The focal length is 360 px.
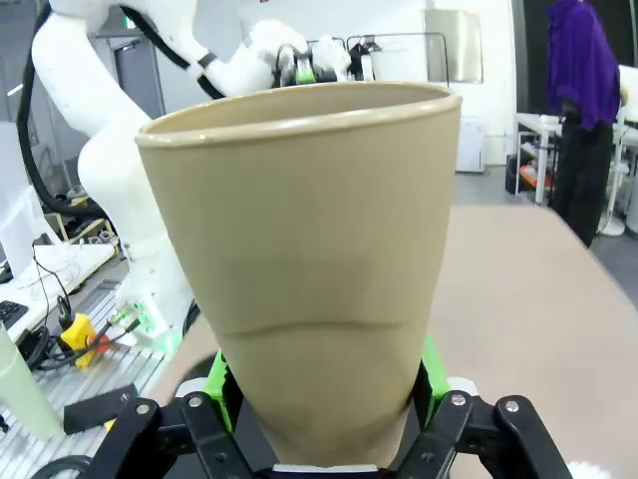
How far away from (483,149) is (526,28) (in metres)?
1.50

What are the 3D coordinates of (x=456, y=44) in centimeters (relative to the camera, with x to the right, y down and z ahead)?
(133.6, -207.6, 310.0)

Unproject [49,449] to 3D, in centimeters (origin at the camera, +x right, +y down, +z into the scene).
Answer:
(-44.9, 32.7, 40.0)

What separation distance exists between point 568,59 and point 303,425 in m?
2.11

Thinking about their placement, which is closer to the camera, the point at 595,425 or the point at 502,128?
the point at 595,425

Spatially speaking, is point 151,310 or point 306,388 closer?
point 306,388

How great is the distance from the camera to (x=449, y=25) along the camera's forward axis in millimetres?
3021

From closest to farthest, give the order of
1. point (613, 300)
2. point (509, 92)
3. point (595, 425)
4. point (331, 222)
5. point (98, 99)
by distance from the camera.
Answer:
1. point (331, 222)
2. point (595, 425)
3. point (613, 300)
4. point (98, 99)
5. point (509, 92)

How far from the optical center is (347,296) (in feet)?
0.25

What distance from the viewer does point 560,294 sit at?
1.339 feet

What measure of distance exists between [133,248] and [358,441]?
1.893 feet

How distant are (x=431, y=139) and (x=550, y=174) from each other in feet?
9.33

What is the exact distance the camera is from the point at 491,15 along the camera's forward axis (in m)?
2.90

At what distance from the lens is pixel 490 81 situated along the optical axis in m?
3.22

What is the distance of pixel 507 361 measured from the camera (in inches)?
13.12

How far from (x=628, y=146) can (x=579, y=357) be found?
2.85 metres

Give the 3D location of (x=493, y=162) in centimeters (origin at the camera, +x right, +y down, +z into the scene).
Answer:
(186.2, -95.7, 360.5)

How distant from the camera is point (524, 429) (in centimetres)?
8.0

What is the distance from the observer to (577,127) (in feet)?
4.93

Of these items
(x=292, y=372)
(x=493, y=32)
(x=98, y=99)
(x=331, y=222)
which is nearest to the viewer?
(x=331, y=222)

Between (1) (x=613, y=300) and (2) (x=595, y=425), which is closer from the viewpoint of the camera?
(2) (x=595, y=425)

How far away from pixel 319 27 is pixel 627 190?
10.685ft

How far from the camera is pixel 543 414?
0.27m
